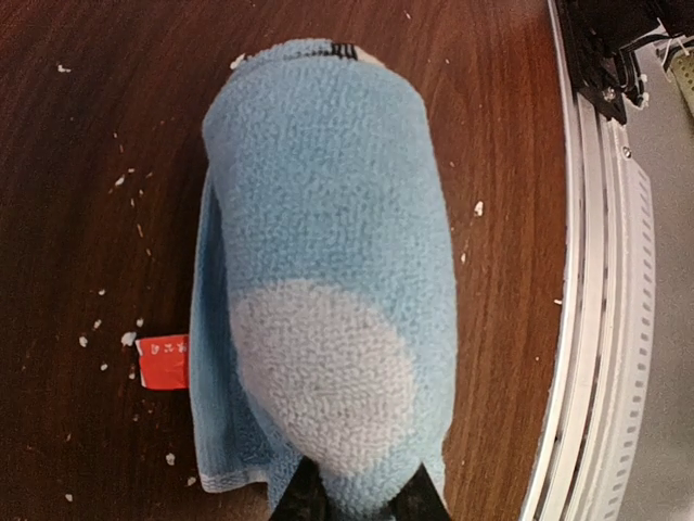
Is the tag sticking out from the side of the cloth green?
No, it's red.
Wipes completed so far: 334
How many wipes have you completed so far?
I have completed 334 wipes so far.
9cm — is point (285, 375) closer than that to the camera? Write 1 for yes and 0 for no.
1
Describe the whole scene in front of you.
A light blue cloth with a pale rounded patch and a red tag lies folded or rolled on a dark wood-grain surface scattered with small white bits. Dark gripper tips are at the bottom of the view, against the cloth. On the right, past the edge of the surface, there is a pale slotted metal rail and some dark hardware.
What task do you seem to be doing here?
I seem to be handling a folded or rolled cloth on a table, perhaps to wipe up the crumbs.
